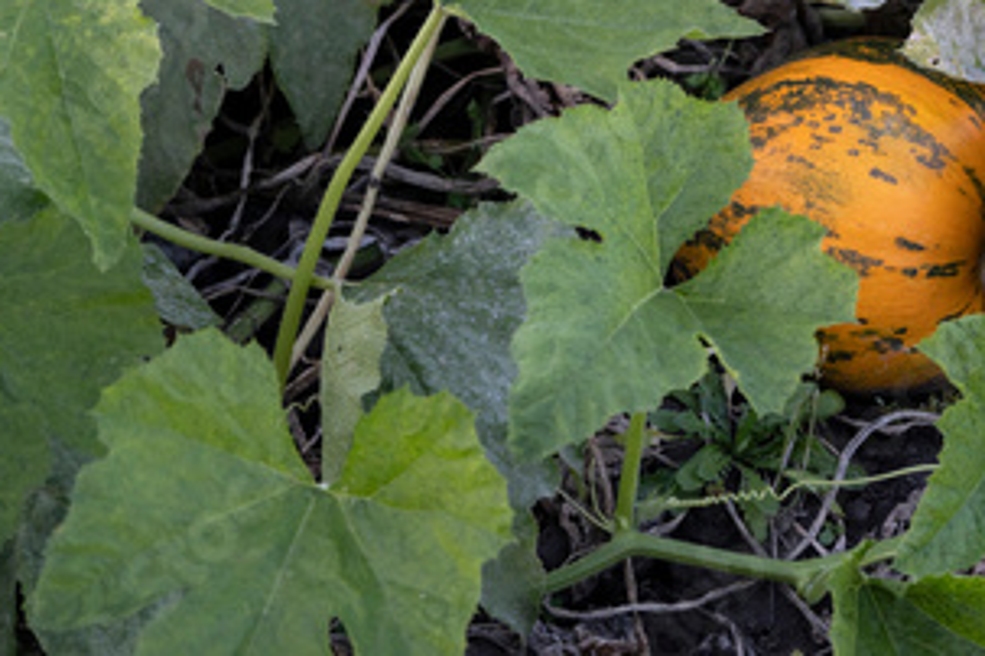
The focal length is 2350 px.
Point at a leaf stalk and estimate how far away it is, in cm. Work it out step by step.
Position in the image: (342, 189)
Endpoints: (274, 371), (433, 4)
Span in the image = √((433 − 274)² + (371 − 4)²) = 400 px
Physical span ≈ 20.6 cm
Depth = focal length × physical span ÷ span in the image = 2350 × 20.6 ÷ 400 = 121.0 cm
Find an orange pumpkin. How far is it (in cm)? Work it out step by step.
Position in the image: (885, 199)
Endpoints: (817, 50), (937, 378)
Span in the image = √((937 − 817)² + (378 − 50)²) = 349 px
Physical span ≈ 20.3 cm
Depth = focal length × physical span ÷ span in the image = 2350 × 20.3 ÷ 349 = 136.7 cm
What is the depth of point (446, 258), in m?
1.252
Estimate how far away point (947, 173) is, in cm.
136.8
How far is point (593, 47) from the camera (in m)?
1.164
